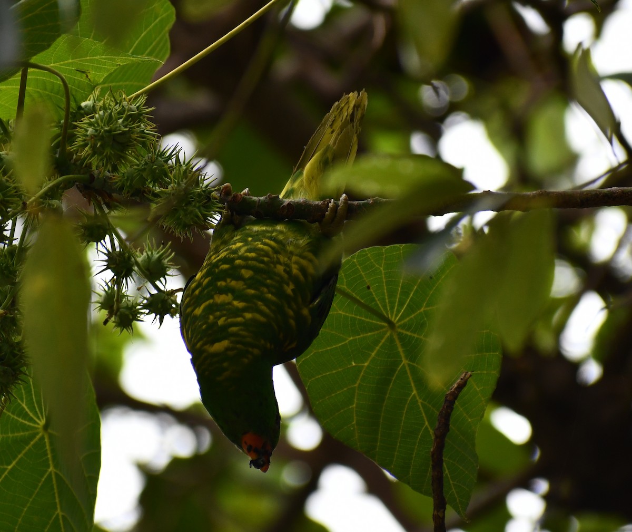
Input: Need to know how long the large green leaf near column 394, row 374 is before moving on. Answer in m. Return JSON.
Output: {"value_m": 0.163}
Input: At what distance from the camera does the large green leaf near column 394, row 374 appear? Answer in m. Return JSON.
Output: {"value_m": 0.599}
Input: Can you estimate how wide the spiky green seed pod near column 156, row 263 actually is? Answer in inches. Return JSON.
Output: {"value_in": 0.8}
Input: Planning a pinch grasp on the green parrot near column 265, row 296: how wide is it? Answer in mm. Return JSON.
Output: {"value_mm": 75}
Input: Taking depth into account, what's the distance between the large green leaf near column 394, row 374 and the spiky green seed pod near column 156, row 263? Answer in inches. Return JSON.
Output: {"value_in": 6.1}
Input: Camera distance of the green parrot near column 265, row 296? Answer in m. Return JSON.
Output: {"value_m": 0.569}
